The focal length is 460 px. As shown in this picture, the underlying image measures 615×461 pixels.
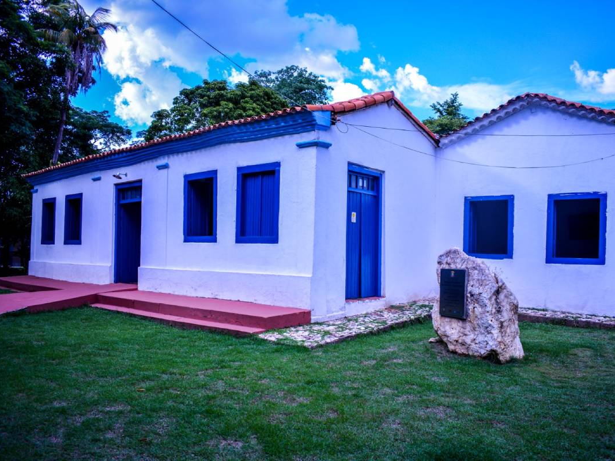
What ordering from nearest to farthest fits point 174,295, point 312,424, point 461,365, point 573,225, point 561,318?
point 312,424
point 461,365
point 561,318
point 174,295
point 573,225

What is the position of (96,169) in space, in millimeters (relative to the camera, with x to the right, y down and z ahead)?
(-5646, -1646, 12442)

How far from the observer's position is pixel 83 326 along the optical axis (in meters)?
7.39

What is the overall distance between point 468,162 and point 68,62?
12.9 meters

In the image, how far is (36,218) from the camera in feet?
49.4

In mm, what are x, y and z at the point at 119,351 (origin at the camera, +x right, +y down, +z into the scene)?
(-2321, 1495, 5720)

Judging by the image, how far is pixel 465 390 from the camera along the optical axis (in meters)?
4.40

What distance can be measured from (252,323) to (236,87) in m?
16.1

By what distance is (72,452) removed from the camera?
3.04 meters

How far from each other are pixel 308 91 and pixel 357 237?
17.4 metres

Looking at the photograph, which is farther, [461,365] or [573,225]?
[573,225]

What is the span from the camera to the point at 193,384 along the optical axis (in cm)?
449

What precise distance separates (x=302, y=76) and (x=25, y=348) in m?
21.4

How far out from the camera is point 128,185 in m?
11.3

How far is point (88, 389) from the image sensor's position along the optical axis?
168 inches

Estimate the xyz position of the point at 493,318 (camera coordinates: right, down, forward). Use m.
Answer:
(2.17, 1.03, 5.35)

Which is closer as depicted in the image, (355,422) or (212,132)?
(355,422)

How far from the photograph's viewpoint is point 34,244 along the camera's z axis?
49.1 ft

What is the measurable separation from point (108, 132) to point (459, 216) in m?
20.2

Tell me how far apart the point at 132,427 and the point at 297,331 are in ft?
11.3

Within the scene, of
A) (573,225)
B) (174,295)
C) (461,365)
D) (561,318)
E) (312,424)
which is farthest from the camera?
(573,225)

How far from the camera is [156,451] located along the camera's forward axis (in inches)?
122

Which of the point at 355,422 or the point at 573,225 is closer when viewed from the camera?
the point at 355,422
